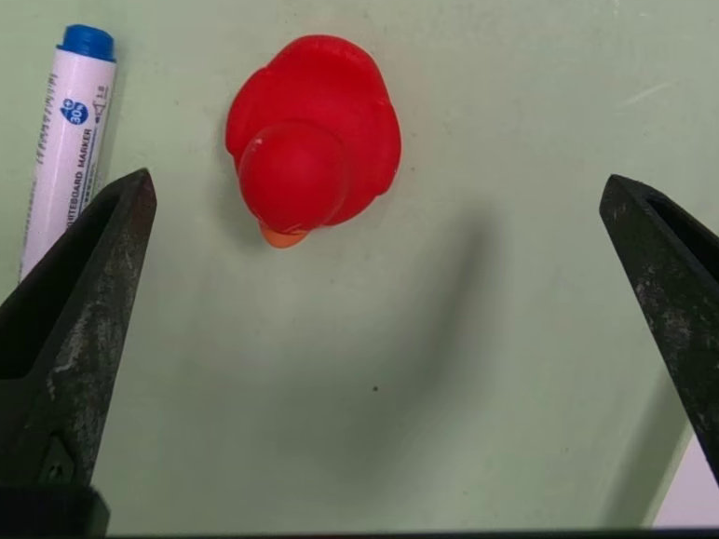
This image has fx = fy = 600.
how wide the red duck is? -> 4.3 cm
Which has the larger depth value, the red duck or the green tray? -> The green tray
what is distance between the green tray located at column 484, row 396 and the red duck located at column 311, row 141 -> 9.7 cm
